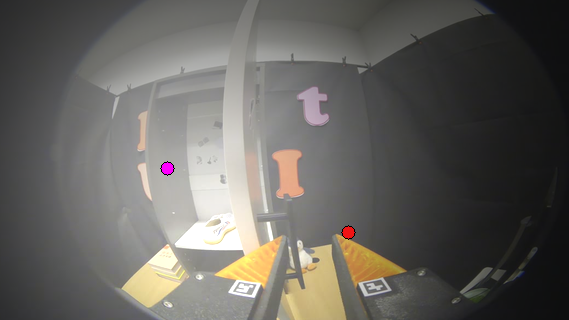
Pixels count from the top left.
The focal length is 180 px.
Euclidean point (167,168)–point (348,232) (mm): 1068
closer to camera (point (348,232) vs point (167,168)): point (167,168)
